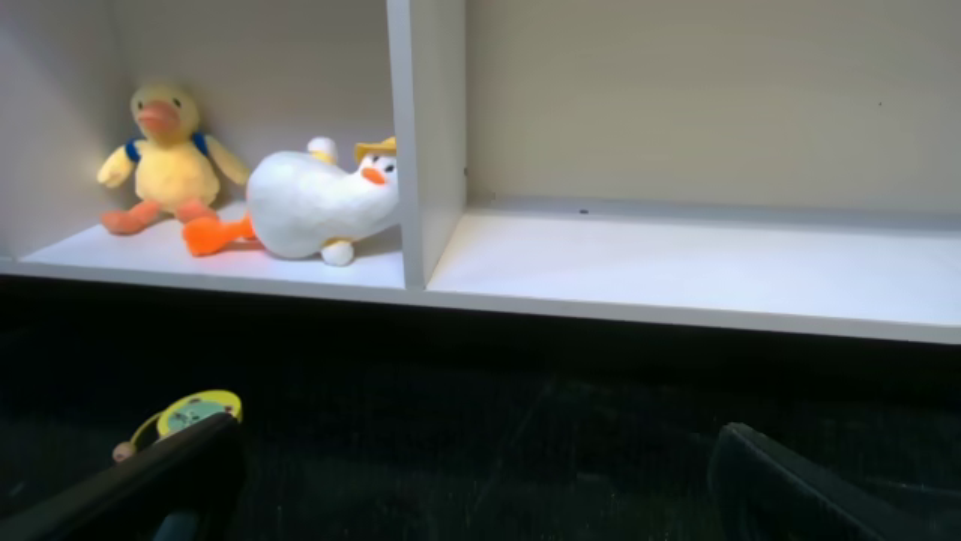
> If every pixel's x is replaced by the image width minus x, which side of the yellow duck plush at (171, 157) does the white goose plush at (319, 208) land on, left or right?
left
> Sweeping across the image from its left edge, which of the white goose plush at (319, 208) or the yellow duck plush at (171, 157) would the gripper draw level with first?
the yellow duck plush
